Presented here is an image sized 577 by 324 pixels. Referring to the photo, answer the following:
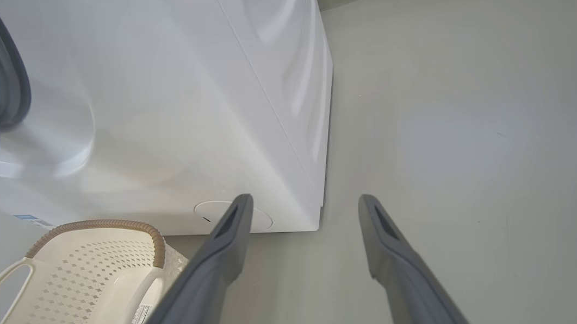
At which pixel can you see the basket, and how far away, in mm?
(100, 224), 377 mm

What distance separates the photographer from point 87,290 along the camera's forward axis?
46.3 cm

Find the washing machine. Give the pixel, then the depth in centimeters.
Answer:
[166, 99], 20.0 centimeters

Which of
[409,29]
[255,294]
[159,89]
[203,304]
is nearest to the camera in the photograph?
[203,304]

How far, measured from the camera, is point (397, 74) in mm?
538

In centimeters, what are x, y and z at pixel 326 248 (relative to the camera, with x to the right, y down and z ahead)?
(5.6, 12.4, 38.3)

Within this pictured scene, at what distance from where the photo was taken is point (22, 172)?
35.5 centimetres

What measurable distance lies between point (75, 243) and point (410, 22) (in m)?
0.814

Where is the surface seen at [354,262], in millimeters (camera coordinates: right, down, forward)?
(89, 135, 357)

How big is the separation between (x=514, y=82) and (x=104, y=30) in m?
0.558

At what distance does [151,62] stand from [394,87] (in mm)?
464

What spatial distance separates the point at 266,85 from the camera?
0.256 metres

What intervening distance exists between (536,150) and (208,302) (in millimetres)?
464

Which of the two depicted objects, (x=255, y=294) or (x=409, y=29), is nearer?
(x=255, y=294)

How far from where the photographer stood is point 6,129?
0.971 feet

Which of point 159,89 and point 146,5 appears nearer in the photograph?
point 146,5

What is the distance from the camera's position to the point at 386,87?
1.726 feet

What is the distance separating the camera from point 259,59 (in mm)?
246

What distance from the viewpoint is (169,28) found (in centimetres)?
15.3
